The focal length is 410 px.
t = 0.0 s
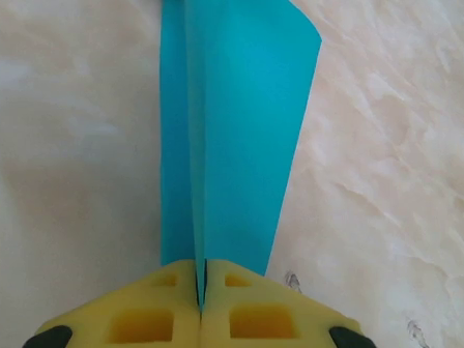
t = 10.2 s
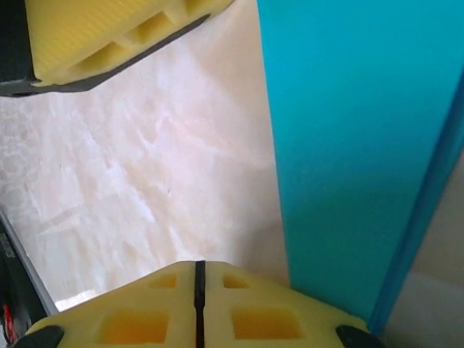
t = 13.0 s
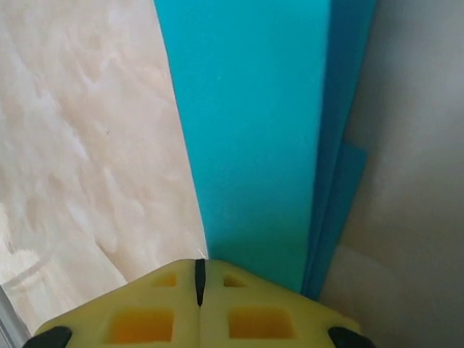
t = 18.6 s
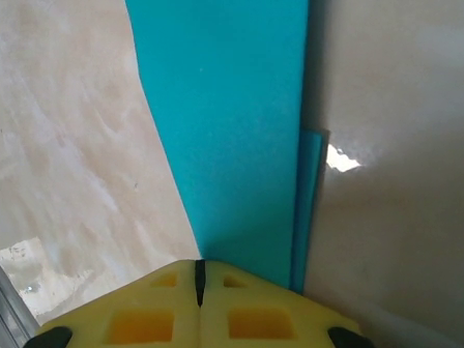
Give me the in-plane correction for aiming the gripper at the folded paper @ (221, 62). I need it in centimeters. Right by 0 centimetres, up by 5 centimetres.
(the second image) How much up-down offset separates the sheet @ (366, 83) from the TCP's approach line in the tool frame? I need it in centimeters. Up by 5 centimetres.
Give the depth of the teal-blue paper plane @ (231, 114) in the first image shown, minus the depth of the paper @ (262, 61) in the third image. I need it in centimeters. 7 centimetres.
